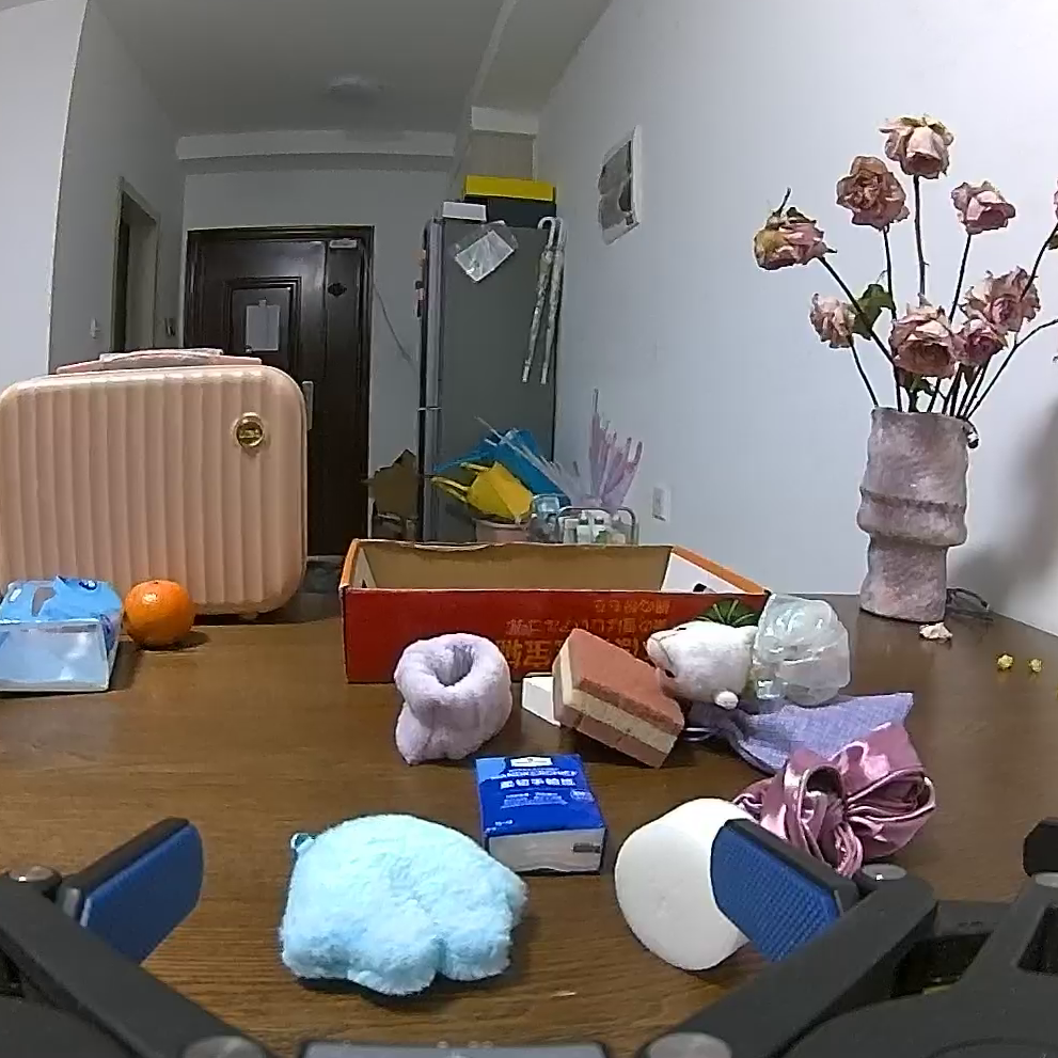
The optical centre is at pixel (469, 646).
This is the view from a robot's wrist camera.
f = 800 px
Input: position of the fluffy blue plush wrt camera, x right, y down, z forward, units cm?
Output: (-2.3, 9.5, 26.7)
